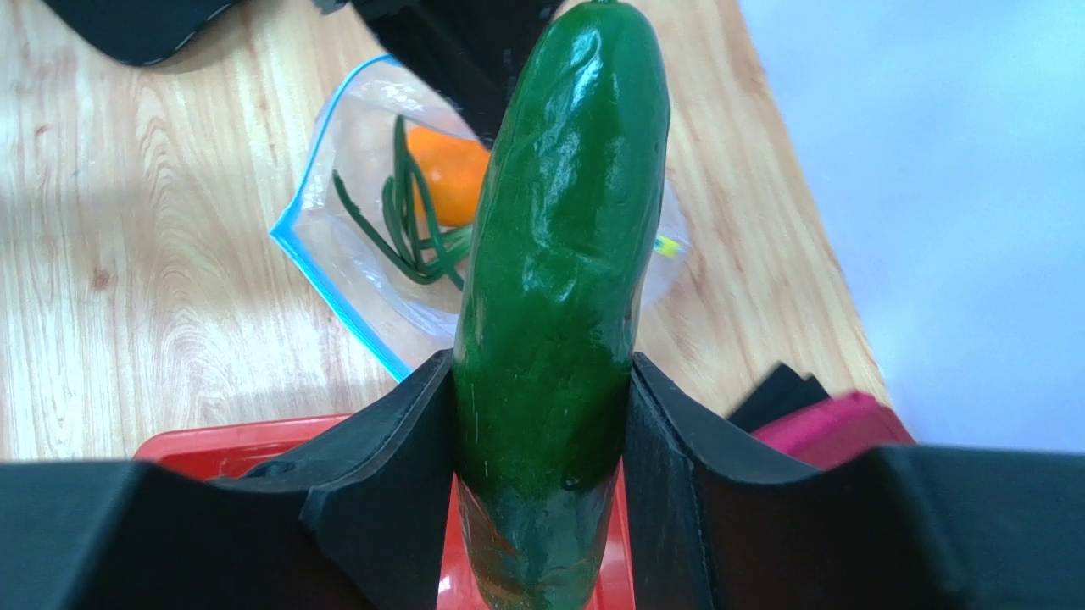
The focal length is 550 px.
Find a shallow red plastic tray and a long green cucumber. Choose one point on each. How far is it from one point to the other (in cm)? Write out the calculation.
Shallow red plastic tray: pixel (208, 451), depth ≈ 31.5 cm
Long green cucumber: pixel (566, 223), depth ≈ 10.1 cm
Gap in the image plane ≈ 22.0 cm
Depth gap = 31.5 - 10.1 = 21.4 cm
Straight-line distance = √(gap in the image plane² + depth gap²) = √(22.0² + 21.4²) = 30.7 cm
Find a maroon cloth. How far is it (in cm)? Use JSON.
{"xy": [842, 426], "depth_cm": 41.1}
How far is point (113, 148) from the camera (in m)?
0.424
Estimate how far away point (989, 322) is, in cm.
37.0
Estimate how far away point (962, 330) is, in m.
0.390
